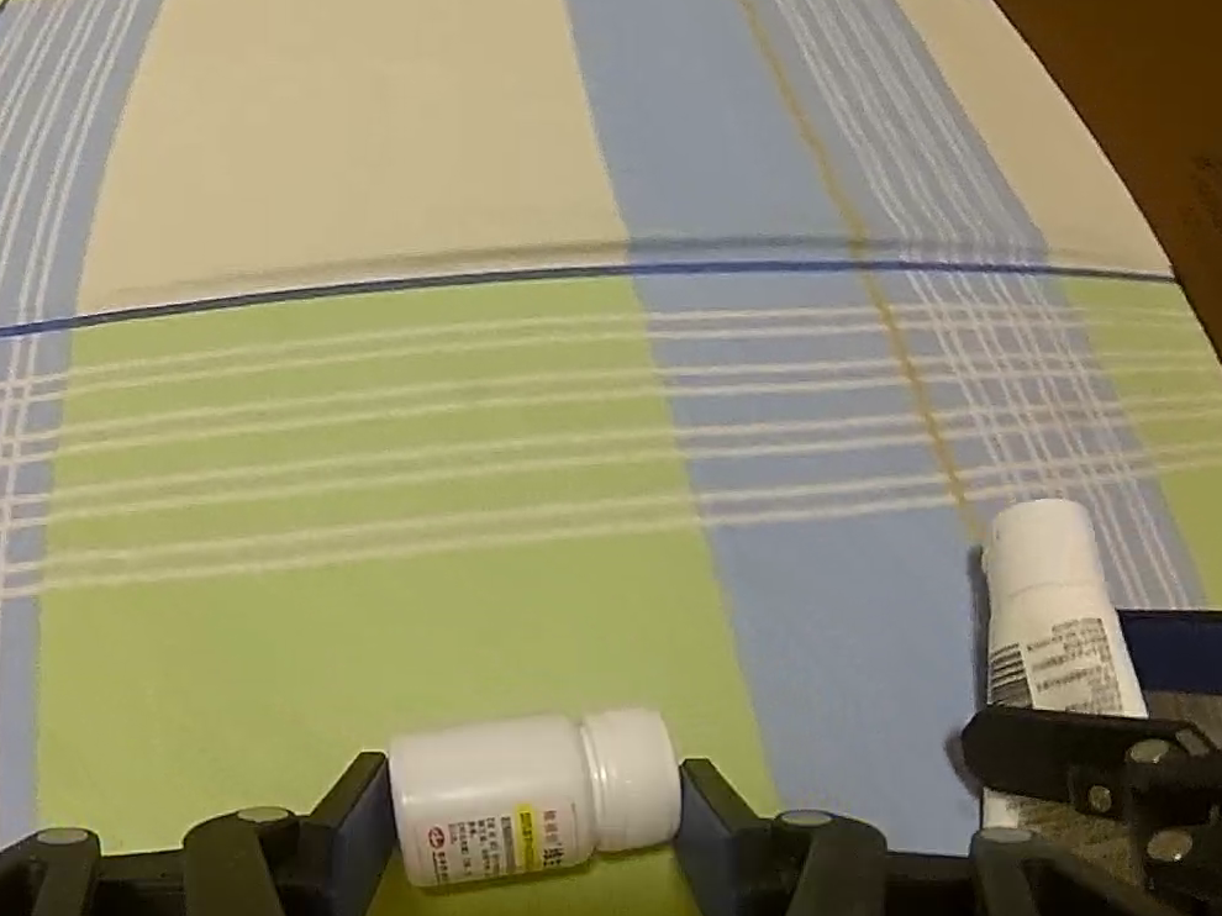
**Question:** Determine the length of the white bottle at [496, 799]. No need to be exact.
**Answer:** 0.05 meters

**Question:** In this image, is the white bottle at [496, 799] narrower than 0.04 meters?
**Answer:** Yes

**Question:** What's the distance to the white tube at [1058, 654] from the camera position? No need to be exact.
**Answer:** 0.17 meters

